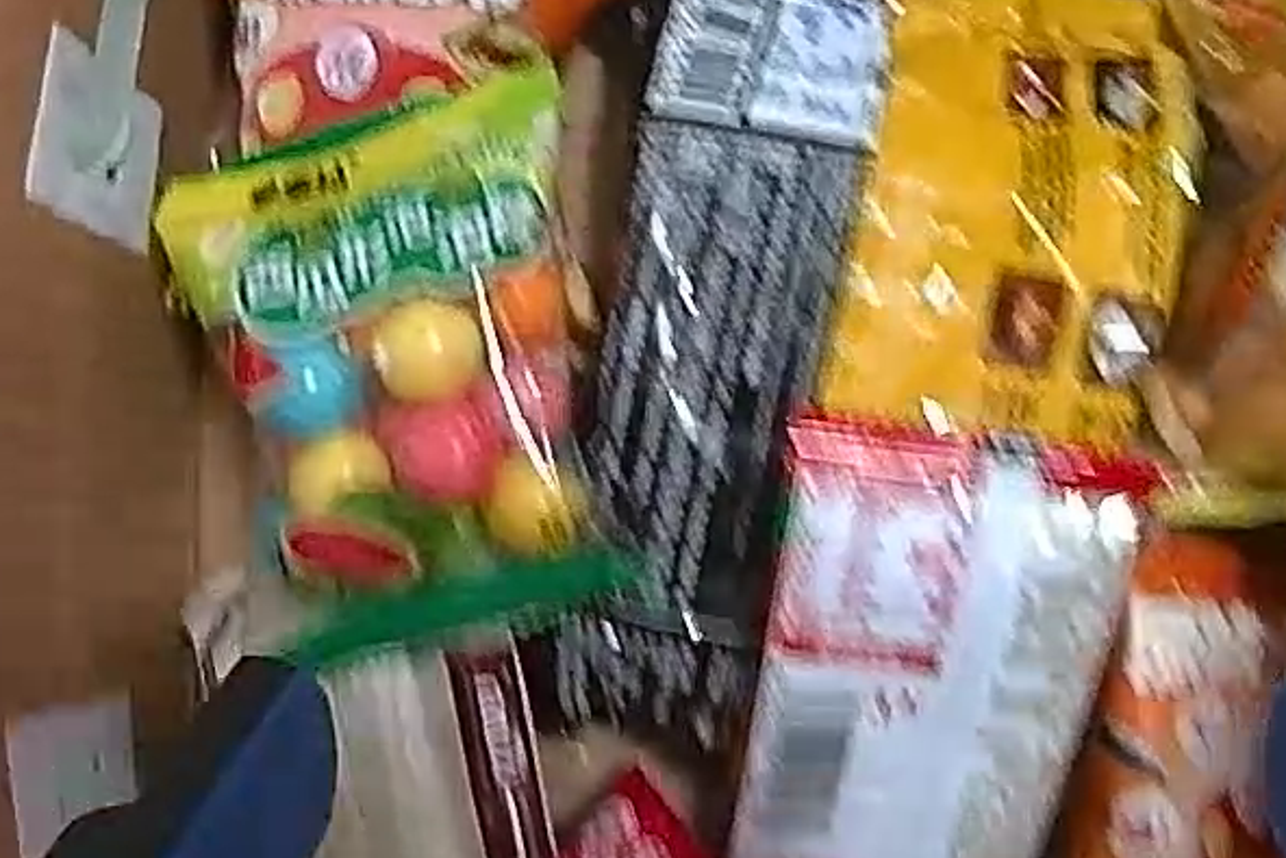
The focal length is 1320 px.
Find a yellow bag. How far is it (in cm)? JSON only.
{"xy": [1015, 196], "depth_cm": 23.8}
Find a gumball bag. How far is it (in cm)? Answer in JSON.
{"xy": [407, 348], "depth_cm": 20.3}
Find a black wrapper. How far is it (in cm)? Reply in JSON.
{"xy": [711, 305], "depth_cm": 23.0}
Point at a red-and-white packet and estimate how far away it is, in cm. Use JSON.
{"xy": [917, 739], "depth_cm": 21.7}
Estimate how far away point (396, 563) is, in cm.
20.1
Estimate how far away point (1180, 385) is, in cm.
23.6
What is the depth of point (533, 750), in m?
0.226
